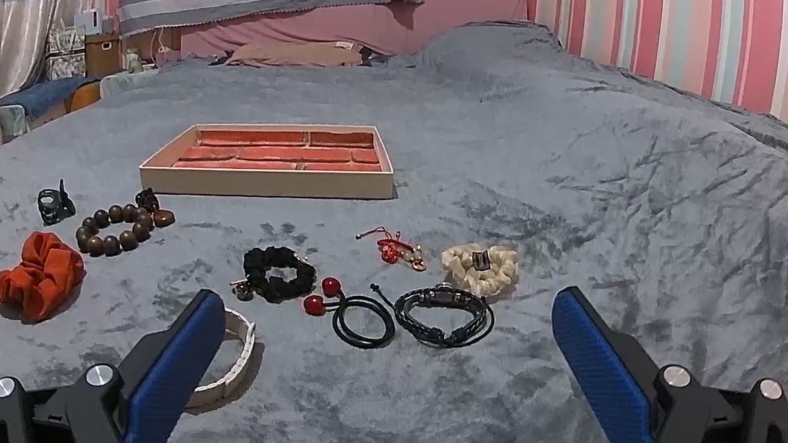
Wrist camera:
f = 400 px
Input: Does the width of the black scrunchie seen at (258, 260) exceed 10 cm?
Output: No.
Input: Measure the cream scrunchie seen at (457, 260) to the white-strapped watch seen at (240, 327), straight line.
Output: 18.7 cm.
